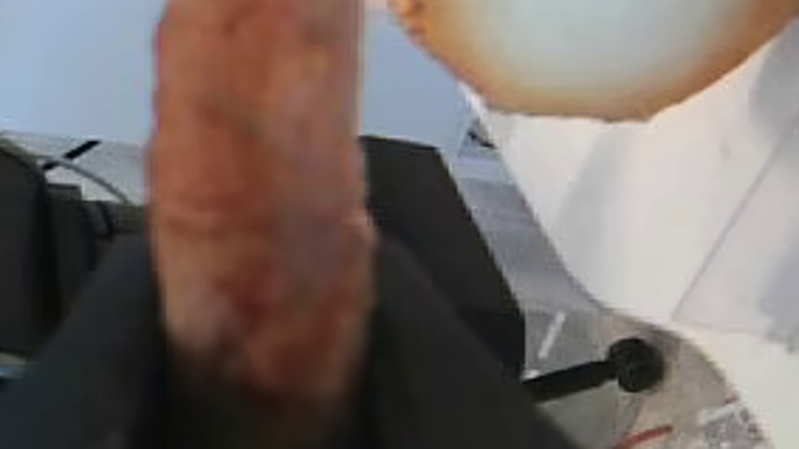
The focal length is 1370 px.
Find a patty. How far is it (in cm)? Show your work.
Location: (258, 145)
Edge pixels: (160, 283), (372, 280)
Size in the image = sqrt((372 - 160)^2 + (283 - 280)^2) = 212 px
True size ≈ 1.5 cm
Distance from the camera = focal length * true size / size in the image = 1370 * 1.5 / 212 = 9.7 cm
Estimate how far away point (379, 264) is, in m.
0.107
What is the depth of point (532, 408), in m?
0.089
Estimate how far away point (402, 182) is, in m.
0.444
